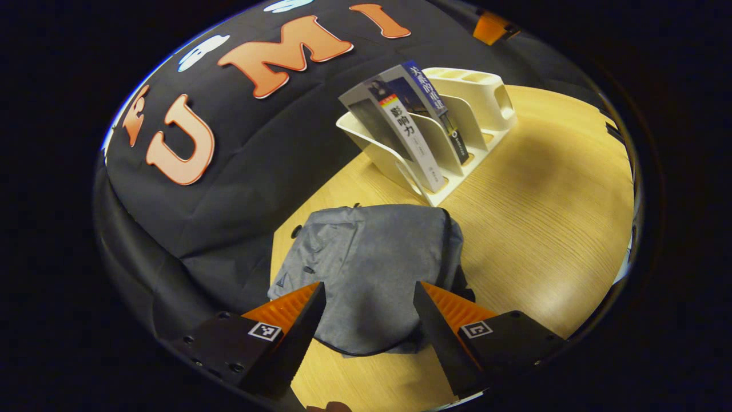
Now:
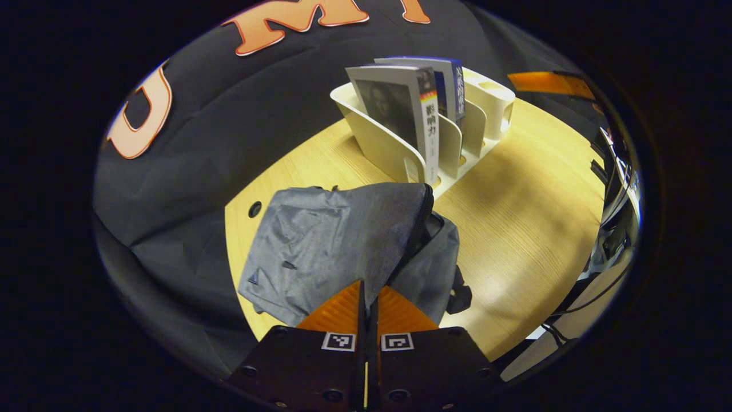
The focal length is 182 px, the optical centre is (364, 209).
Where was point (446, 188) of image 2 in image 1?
[454, 187]
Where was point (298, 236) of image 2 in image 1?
[321, 246]
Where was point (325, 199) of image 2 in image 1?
[346, 215]
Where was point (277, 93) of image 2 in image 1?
[302, 131]
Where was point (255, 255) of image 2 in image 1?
[287, 264]
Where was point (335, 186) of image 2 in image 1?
[357, 204]
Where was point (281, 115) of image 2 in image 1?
[311, 150]
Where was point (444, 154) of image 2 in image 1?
[437, 152]
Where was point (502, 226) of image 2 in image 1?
[520, 214]
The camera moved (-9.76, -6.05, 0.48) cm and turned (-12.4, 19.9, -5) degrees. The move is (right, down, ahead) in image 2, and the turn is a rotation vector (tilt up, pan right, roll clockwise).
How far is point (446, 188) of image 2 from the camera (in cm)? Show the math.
Same point in image 1: (454, 187)
Lens distortion: too large to triangulate
Depth by eye ≈ 32.4 cm
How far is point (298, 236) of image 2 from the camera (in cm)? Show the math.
Same point in image 1: (321, 246)
Lens distortion: too large to triangulate
Depth by eye ≈ 33.1 cm
